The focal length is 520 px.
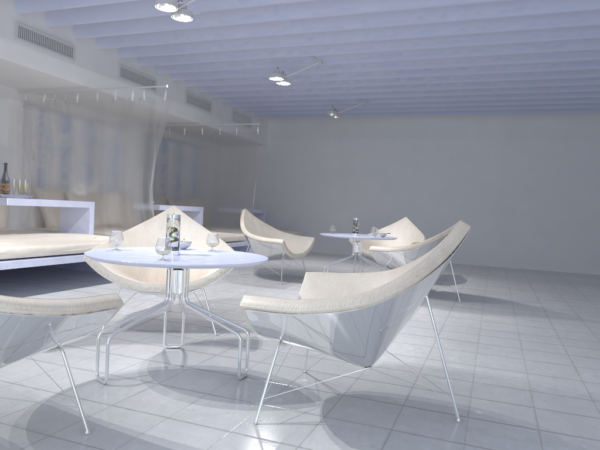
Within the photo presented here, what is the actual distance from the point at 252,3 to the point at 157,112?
5.42ft

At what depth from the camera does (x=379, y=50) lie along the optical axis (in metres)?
5.36

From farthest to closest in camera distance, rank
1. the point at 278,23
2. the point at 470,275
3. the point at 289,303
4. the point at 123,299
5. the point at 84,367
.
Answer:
the point at 470,275 → the point at 278,23 → the point at 123,299 → the point at 84,367 → the point at 289,303

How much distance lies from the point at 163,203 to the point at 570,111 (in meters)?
6.35

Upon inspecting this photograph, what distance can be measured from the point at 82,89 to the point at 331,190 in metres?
5.05

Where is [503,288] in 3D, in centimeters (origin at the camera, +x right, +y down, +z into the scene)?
(232, 72, 591)

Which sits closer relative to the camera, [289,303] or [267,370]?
[289,303]

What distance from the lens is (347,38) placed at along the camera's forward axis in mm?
5120

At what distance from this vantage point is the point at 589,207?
8189 millimetres

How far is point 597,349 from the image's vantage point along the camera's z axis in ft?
10.6

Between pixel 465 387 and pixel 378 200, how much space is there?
23.4ft

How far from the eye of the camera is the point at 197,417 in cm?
188

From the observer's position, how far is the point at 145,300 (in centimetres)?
410

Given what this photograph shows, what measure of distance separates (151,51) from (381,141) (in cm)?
468

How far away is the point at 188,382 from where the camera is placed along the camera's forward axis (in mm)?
2243

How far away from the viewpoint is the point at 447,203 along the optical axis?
8.95 metres

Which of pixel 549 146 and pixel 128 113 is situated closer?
pixel 128 113

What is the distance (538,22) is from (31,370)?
4618mm

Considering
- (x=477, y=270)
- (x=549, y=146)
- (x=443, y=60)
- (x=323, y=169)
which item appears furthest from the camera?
(x=323, y=169)

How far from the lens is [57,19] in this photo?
16.6 ft

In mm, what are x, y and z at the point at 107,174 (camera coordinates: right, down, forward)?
(-2073, -540, 5596)

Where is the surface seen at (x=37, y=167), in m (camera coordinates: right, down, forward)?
(-2.97, -0.65, 5.87)
